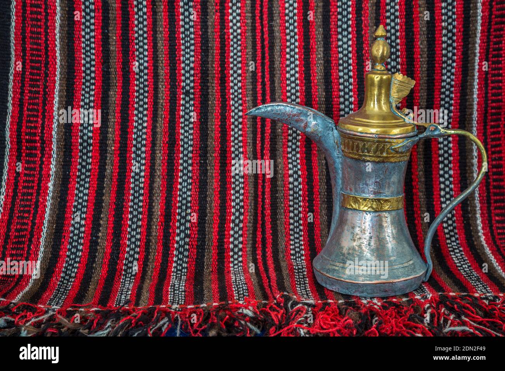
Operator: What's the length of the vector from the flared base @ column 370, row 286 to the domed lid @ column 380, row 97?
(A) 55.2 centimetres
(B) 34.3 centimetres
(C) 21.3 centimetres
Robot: C
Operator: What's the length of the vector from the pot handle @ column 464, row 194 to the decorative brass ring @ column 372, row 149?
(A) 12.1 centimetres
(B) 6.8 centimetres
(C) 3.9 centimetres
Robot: A
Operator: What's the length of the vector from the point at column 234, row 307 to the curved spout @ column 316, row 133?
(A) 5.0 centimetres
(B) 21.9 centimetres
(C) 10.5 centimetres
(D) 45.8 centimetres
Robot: B
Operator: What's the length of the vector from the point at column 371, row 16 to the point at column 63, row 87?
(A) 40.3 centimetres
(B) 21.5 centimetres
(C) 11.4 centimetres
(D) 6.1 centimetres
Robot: A
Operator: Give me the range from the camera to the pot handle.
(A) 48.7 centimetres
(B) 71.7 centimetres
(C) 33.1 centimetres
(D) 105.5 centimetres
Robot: D
